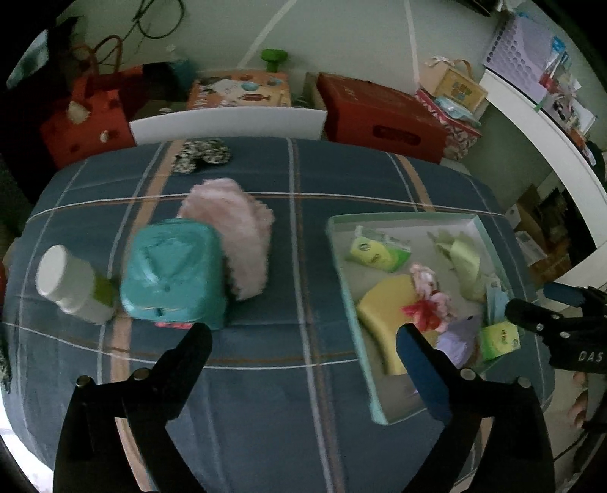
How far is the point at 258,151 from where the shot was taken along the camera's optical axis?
349mm

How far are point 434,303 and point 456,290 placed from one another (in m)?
0.116

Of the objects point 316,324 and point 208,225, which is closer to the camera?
point 208,225

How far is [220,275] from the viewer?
0.597 feet

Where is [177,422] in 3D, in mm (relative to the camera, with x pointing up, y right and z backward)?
(-157, -121, -163)

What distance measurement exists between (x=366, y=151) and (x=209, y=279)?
38.6 centimetres

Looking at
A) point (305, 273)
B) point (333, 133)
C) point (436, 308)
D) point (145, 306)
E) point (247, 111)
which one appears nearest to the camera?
point (145, 306)

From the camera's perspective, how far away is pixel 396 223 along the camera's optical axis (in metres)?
0.303

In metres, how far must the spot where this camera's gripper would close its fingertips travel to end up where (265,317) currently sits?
0.108

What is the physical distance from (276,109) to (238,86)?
158 millimetres

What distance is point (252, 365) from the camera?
0.206 meters

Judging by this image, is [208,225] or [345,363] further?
[345,363]

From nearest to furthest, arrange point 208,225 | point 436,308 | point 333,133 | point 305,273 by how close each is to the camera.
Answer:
point 208,225, point 436,308, point 305,273, point 333,133

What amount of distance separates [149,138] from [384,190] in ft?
1.551

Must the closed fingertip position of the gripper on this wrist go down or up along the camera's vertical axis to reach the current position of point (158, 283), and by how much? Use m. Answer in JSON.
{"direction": "up", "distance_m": 0.019}

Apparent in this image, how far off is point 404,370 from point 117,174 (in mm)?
495

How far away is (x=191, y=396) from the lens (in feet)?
0.588

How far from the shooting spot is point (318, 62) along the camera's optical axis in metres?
0.505

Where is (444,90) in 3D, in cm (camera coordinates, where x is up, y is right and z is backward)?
(53.6, 44.5, -48.1)

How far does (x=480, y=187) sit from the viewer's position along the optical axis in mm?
439

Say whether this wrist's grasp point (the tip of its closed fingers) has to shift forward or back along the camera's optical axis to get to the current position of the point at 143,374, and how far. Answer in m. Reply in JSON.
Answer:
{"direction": "back", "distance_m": 0.068}

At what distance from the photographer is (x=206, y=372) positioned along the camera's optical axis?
194mm

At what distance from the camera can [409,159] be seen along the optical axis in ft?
1.394

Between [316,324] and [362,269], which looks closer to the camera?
[316,324]

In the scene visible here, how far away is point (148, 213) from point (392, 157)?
1.456 ft

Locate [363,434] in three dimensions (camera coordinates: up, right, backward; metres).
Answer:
(-0.176, 0.062, -0.184)

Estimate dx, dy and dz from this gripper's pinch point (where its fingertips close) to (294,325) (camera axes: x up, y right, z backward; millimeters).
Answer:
(-31, -8, -100)
